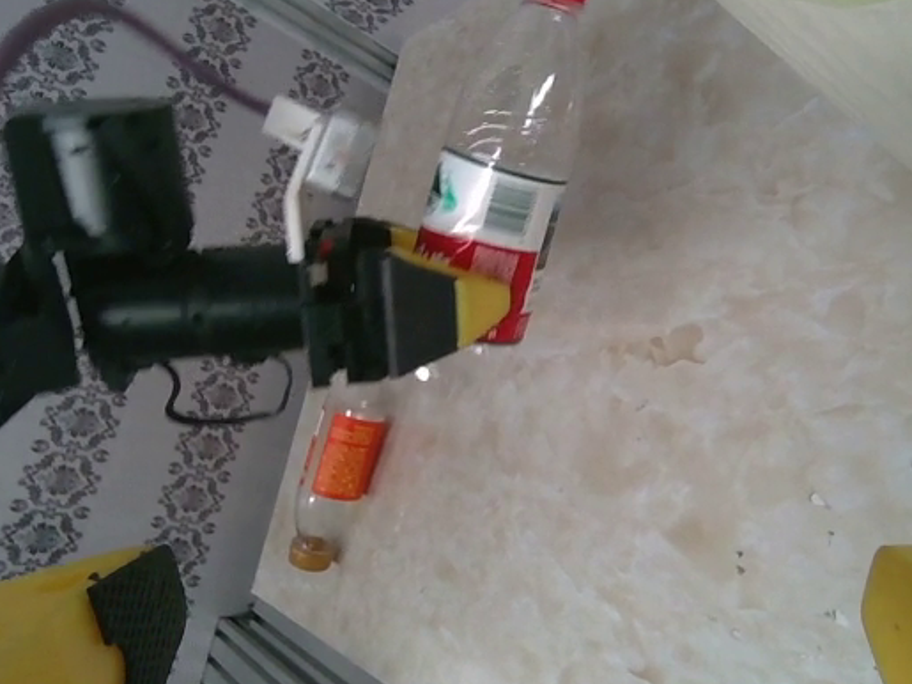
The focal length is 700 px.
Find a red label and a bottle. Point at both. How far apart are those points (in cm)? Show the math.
Red label: at (502, 264), depth ≈ 34.8 cm
Bottle: at (505, 167), depth ≈ 33.2 cm
Difference across the image ≈ 4.5 cm
Depth difference = 34.8 − 33.2 = 1.6 cm
Total distance = √(difference across the image² + depth difference²) = √(4.5² + 1.6²) = 4.8 cm
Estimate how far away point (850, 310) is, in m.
0.362
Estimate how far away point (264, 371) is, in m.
0.847
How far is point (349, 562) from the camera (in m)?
0.635
